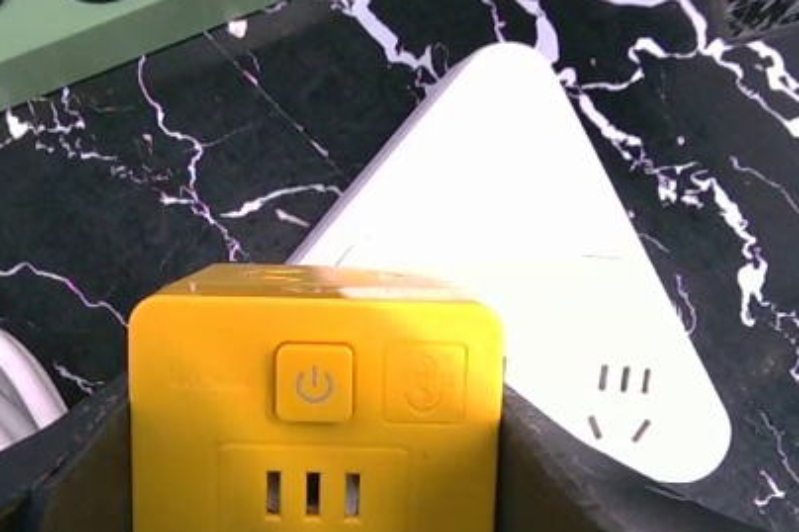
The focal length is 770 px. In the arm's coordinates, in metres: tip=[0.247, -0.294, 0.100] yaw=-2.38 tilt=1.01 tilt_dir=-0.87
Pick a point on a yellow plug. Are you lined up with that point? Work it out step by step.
Yellow plug: at (317, 406)
Going straight down, the gripper lands at: (321, 400)
Offset right in the picture ≈ -0.003 m
Offset up in the picture ≈ -0.002 m
Picture right, in the arm's axes = (cos(yaw), sin(yaw)) = (cos(-2.38), sin(-2.38)) = (-0.724, -0.690)
Picture up, in the arm's axes = (-sin(yaw), cos(yaw)) = (0.690, -0.724)
Move = offset right × picture right + offset up × picture up = -0.003 × (-0.724, -0.690) + (-0.002) × (0.690, -0.724) = (0.001, 0.004) m
Goal = tip + move = (0.247, -0.294) + (0.001, 0.004) = (0.248, -0.290) m
Distance to move = √(0.001² + 0.004²) = 0.004 m
Lined up (within 0.02 m)? 0.004 < 0.02, so yes
